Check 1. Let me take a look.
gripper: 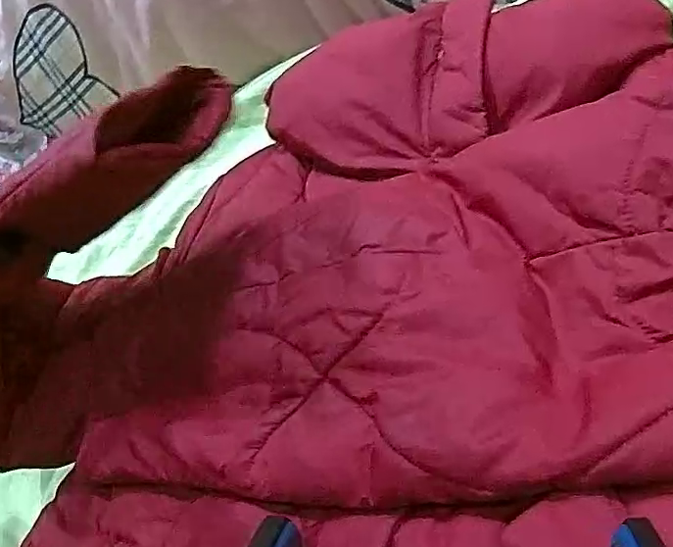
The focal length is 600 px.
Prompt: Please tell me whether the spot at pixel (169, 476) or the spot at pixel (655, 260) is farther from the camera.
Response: the spot at pixel (169, 476)

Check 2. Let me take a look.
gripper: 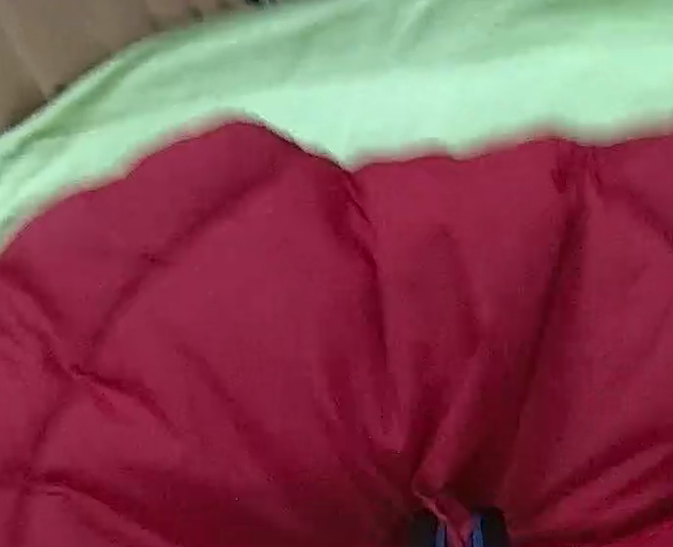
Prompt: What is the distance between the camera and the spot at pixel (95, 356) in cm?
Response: 13.5 cm

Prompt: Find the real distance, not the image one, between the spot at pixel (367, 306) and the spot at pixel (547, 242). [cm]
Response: 3.7 cm

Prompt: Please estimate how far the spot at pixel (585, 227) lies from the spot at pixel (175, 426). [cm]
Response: 9.0 cm

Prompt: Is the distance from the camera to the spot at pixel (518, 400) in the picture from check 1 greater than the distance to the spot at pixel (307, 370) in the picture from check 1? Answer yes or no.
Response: no

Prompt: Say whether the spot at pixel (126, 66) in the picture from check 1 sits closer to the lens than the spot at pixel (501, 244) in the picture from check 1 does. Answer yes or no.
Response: no

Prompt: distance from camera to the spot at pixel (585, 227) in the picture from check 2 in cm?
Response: 11.2 cm

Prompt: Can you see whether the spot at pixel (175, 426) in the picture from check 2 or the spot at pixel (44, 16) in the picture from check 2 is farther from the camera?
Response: the spot at pixel (44, 16) in the picture from check 2

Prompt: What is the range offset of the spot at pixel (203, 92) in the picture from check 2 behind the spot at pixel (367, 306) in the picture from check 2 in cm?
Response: 24.8 cm

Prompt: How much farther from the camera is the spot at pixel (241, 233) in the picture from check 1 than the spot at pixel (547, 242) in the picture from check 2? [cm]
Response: 19.0 cm

